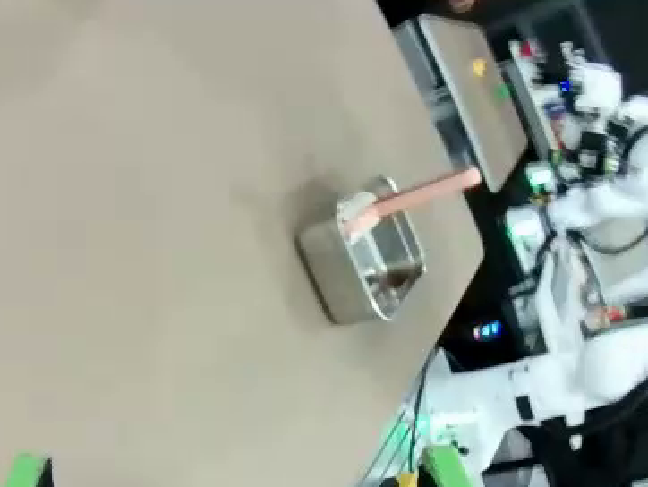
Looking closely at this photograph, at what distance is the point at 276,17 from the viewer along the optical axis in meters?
0.78

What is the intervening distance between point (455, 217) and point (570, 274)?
179.0 cm

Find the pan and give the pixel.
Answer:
(367, 256)

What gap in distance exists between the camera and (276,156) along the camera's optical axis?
657mm

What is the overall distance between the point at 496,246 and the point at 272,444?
1705 mm

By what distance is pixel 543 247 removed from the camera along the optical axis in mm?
2181

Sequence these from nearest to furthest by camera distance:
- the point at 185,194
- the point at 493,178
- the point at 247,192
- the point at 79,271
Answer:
1. the point at 79,271
2. the point at 185,194
3. the point at 247,192
4. the point at 493,178

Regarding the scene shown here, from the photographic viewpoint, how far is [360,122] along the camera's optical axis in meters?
0.89

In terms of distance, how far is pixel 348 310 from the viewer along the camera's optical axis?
0.63 m

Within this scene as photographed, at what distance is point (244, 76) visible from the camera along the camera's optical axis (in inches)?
25.95

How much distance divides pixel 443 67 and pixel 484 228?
1.761 ft

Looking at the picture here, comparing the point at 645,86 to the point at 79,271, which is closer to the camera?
the point at 79,271

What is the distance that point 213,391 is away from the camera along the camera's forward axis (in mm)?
467

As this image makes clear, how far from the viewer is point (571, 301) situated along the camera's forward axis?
2610 millimetres

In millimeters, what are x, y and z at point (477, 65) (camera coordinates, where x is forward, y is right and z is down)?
(2553, 634, -723)

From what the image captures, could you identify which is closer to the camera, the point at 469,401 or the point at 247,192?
the point at 247,192

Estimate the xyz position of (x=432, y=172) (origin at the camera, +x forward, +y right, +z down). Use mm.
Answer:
(1111, 188, -122)

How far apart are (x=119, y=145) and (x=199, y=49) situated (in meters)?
0.18
